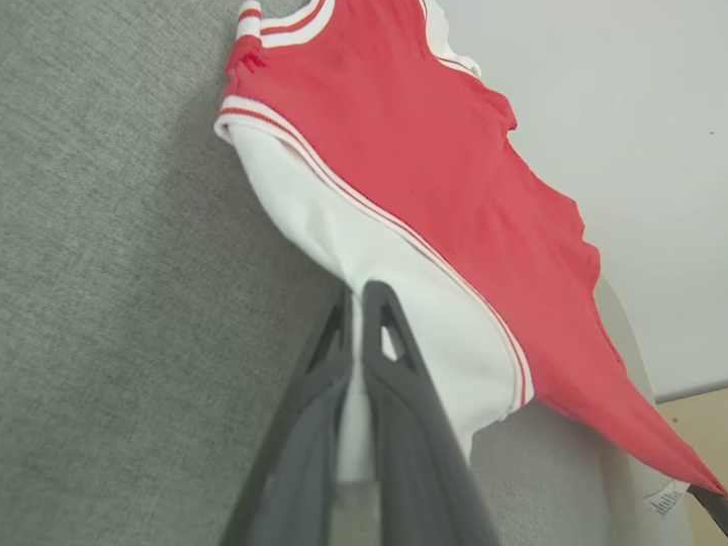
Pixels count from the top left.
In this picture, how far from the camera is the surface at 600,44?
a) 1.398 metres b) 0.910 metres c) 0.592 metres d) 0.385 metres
c
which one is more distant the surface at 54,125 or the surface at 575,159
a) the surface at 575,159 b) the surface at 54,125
a
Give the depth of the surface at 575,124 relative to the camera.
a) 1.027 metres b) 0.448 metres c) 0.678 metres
c
